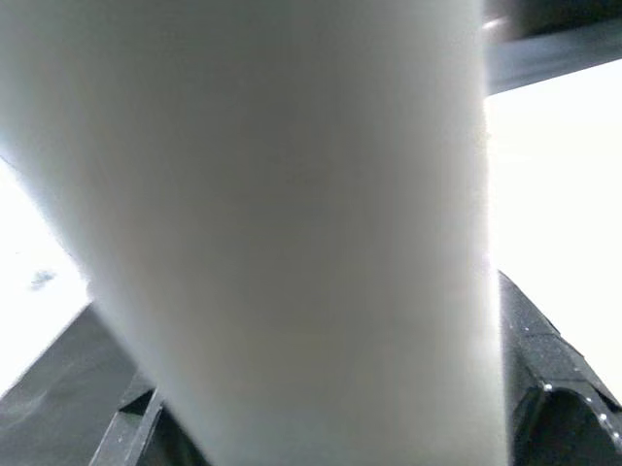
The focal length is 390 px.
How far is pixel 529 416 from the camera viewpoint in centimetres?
6.1

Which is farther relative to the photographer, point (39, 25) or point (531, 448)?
point (531, 448)

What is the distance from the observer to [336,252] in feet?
0.15

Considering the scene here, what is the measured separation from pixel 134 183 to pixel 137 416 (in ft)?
0.14

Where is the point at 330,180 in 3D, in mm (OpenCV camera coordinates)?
(2, -5, 43)

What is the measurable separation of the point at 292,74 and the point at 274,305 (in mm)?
28

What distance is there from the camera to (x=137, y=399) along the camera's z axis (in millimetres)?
65

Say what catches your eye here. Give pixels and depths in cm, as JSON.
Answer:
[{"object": "pale tube", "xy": [283, 234], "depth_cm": 4.6}]

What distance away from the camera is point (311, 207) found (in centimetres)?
4.4

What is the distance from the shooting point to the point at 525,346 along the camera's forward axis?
62mm

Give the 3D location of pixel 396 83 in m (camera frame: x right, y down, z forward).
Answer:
(0.009, -0.015, 0.040)

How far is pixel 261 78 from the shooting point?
0.04m

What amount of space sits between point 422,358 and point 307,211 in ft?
0.09

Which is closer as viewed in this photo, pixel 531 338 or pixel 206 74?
pixel 206 74

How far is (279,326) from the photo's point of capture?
0.05 meters

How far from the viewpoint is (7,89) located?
4.0cm
